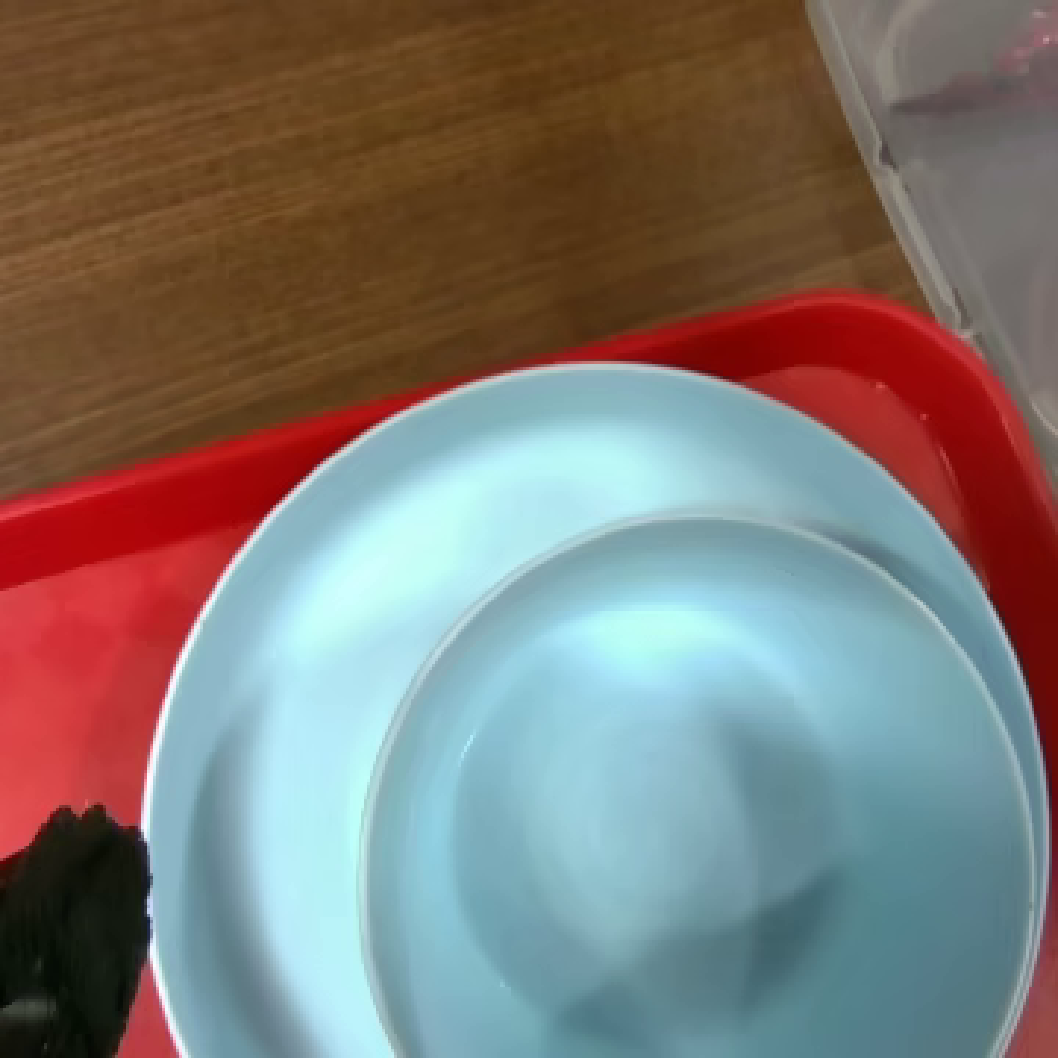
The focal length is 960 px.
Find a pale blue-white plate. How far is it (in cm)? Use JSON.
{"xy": [700, 868], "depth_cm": 20.6}
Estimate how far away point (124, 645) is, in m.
0.193
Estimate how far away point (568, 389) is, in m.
0.202
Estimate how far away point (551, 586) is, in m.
0.188
